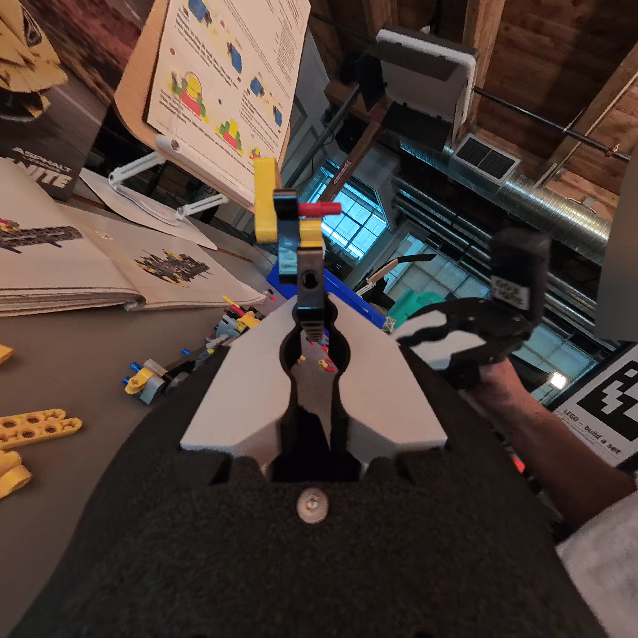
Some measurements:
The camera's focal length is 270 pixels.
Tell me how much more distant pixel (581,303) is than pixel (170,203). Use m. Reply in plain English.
Approximately 1.31 m.

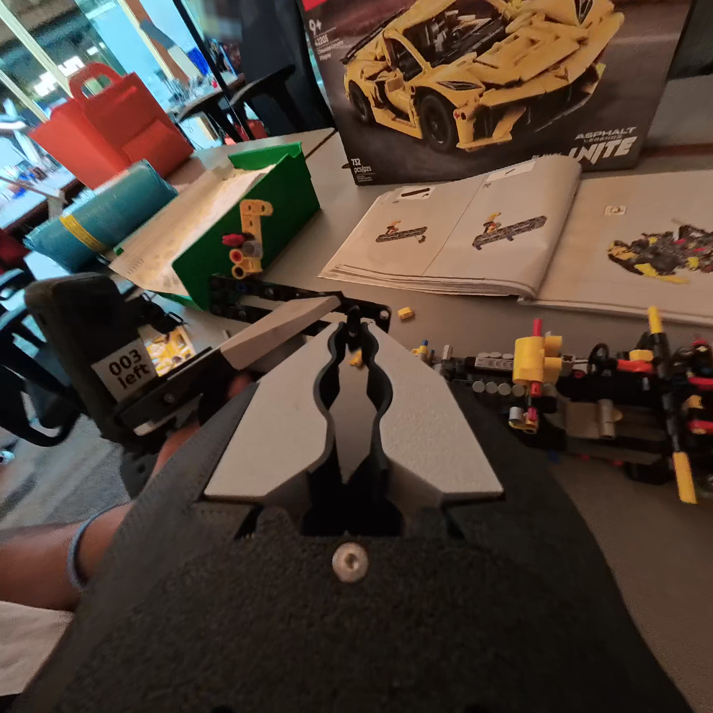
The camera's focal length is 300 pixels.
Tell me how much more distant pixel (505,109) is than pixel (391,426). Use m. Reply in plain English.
Approximately 0.26 m.

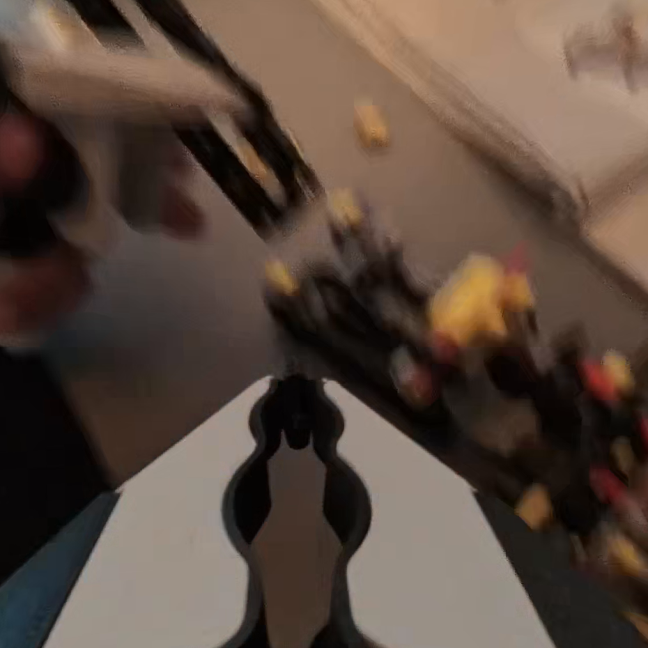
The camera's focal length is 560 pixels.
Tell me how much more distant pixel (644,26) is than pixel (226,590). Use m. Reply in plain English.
Approximately 0.27 m.

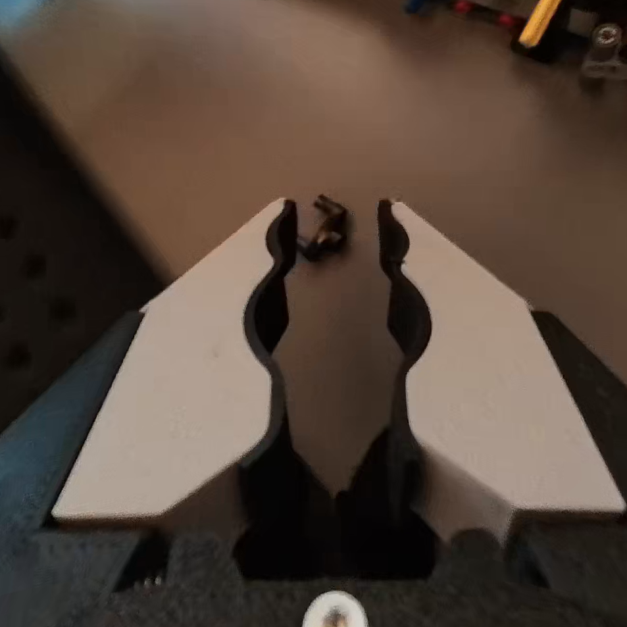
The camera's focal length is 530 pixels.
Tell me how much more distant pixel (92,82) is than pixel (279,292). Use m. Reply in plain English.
Approximately 0.12 m.

